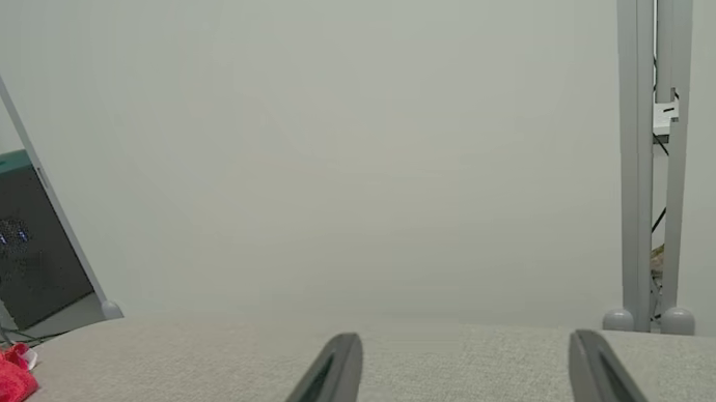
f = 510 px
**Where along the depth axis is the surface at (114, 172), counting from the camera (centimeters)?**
Around 93.1 centimeters.

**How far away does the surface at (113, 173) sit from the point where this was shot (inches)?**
I'd estimate 36.6 inches.

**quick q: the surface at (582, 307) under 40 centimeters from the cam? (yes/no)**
No.

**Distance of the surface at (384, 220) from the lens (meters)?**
Depth: 0.714 meters.

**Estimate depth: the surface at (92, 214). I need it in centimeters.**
Around 99.2 centimeters.

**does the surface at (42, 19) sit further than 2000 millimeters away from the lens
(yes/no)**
No.

